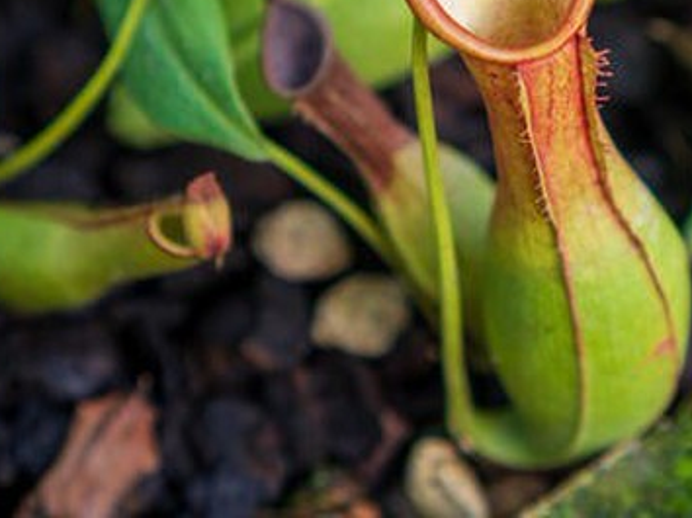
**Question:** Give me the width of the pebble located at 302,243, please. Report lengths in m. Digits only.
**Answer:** 0.013

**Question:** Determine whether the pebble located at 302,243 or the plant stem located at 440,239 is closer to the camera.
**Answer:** plant stem

